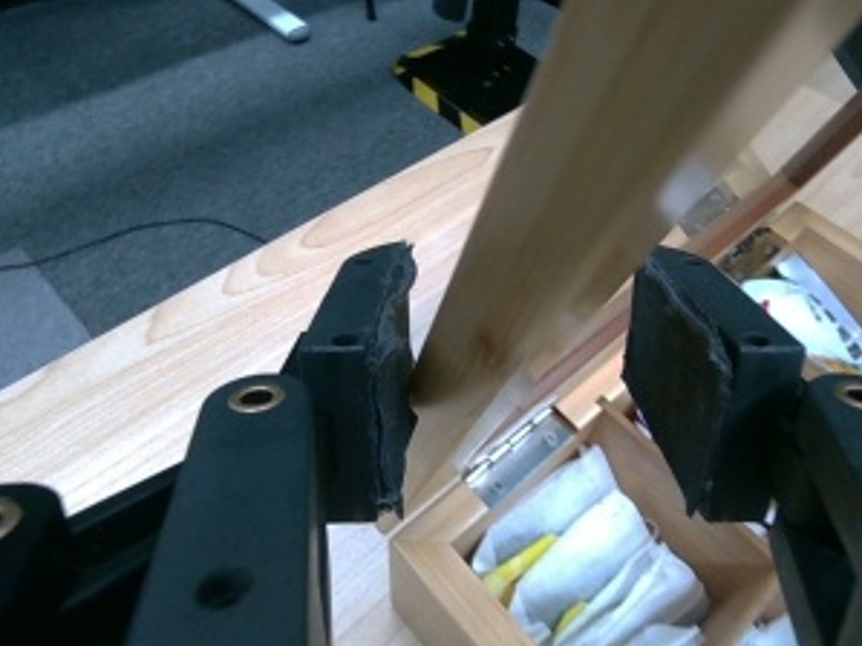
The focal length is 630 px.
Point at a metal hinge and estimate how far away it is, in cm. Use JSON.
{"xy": [523, 448], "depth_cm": 19.2}
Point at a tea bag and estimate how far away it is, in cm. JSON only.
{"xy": [603, 537], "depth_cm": 20.2}
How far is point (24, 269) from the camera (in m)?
1.106
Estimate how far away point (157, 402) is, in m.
0.269
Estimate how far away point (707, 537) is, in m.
0.191
